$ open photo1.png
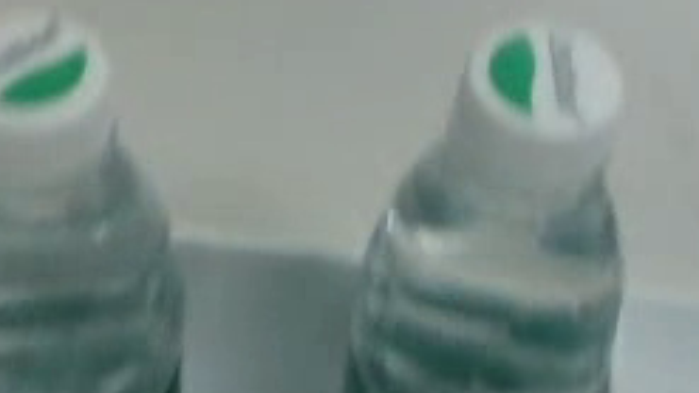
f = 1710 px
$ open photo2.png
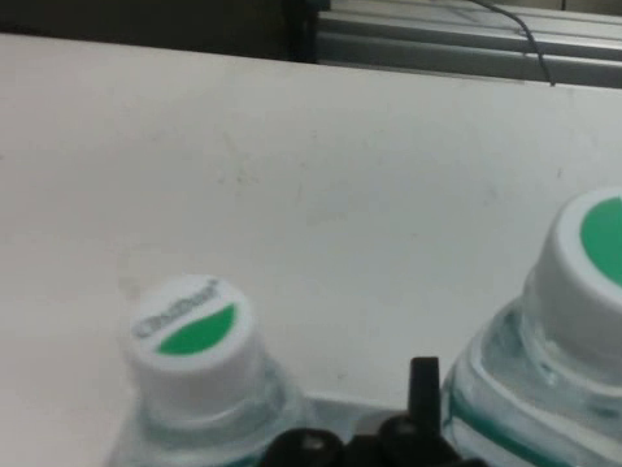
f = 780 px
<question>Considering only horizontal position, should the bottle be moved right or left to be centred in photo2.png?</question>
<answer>right</answer>
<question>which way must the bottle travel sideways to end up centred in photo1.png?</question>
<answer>left</answer>
